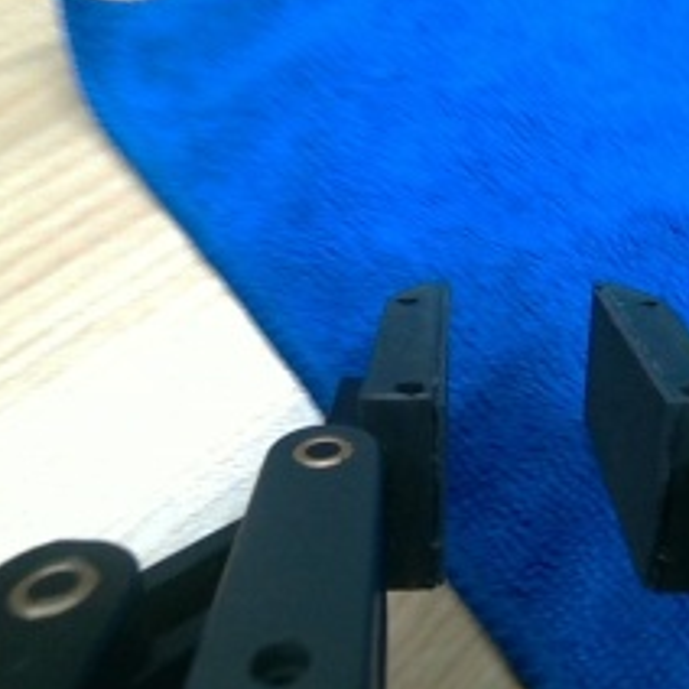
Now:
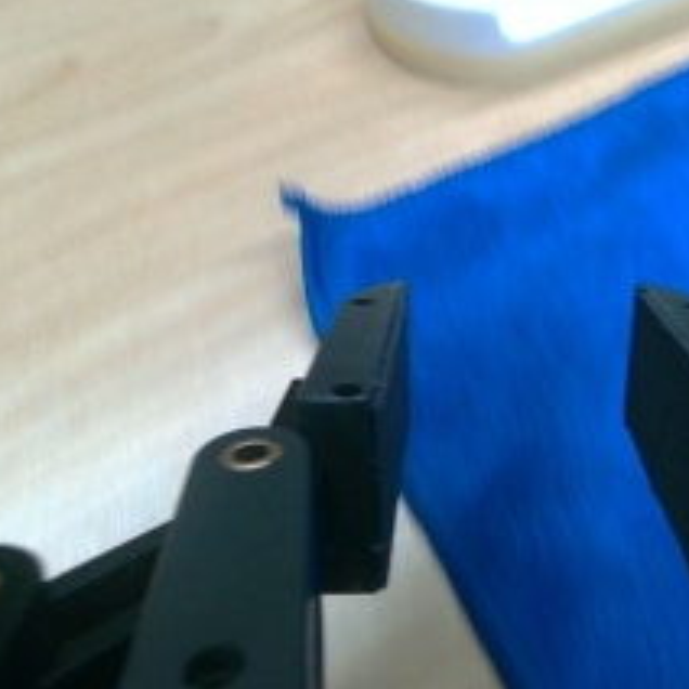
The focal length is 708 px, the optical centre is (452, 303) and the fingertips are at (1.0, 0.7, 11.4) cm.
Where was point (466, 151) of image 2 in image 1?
out of view
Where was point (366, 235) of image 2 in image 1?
[143, 27]
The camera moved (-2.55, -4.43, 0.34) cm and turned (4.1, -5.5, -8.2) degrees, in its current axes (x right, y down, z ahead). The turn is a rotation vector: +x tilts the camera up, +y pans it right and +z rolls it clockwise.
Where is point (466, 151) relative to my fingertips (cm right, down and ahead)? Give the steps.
Same point in image 1: out of view, so can't triangulate
Depth by eye: about 18.7 cm
Right of the camera = (x - centre x) * depth / focal length = (466 - 452) * 18.7 / 708 = 0.4 cm
Down from the camera = (y - centre y) * depth / focal length = (151 - 303) * 18.7 / 708 = -4.0 cm
Offset = (right, down, depth) - fingertips = (0.4, -4.0, 18.7) - (1.0, 0.7, 11.4) = (-0.6, -4.7, 7.3) cm
Between the fingers? no
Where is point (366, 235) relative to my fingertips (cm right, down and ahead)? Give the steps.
Same point in image 1: (143, 27)
Lens distortion: small
Without the rotation = (143, 27) rotated by (-4.1, 5.5, 8.2) degrees = (263, 58)
Disparity in y = 58 - 235 = -177 px
Pixels from centre = 58 - 303 = -245 px
Depth = (focal length * move down - pixels from centre * move ahead) / disparity = (708 * (-4.43) - (-245) * 0.34) / (-177) = (-3136.44 - (-83.3)) / (-177) = -3053.14 / (-177) = 17.2 cm
Right of the camera = (x - centre x) * depth / focal length = (366 - 452) * 17.2 / 708 = -2.1 cm
Down from the camera = (y - centre y) * depth / focal length = (235 - 303) * 17.2 / 708 = -1.7 cm
Offset = (right, down, depth) - fingertips = (-2.1, -1.7, 17.2) - (1.0, 0.7, 11.4) = (-3.1, -2.4, 5.8) cm
Between the fingers? no
